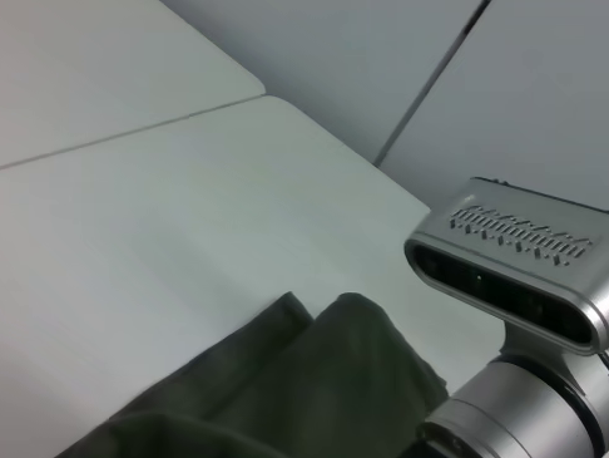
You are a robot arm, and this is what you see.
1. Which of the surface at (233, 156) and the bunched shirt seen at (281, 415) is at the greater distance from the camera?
The surface at (233, 156).
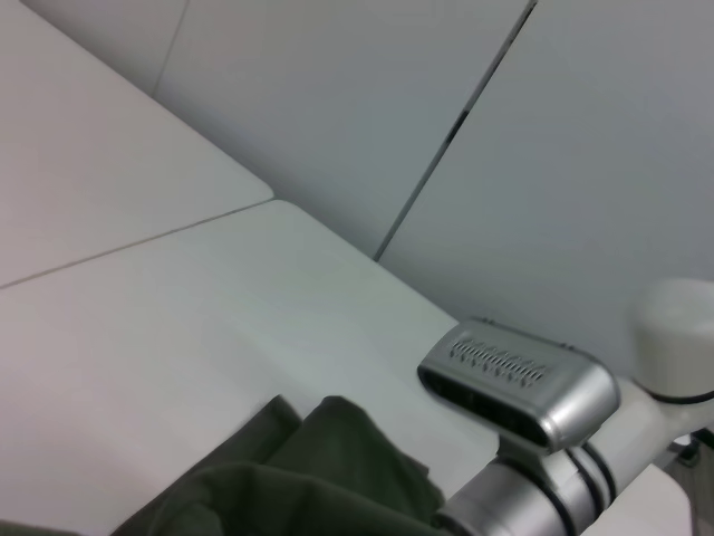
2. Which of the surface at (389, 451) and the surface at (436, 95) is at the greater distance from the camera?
The surface at (436, 95).
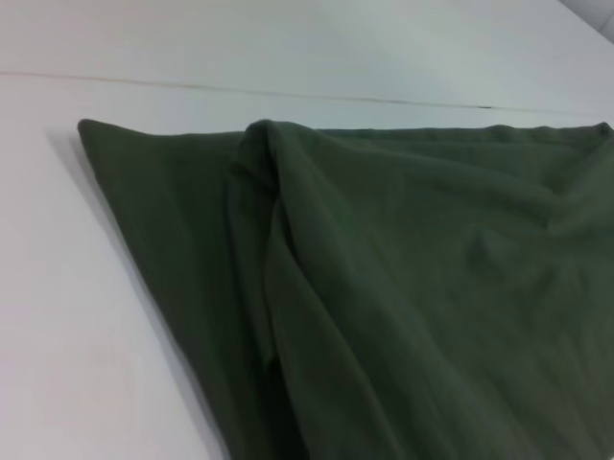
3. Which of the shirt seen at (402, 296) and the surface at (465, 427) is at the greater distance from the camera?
The shirt seen at (402, 296).
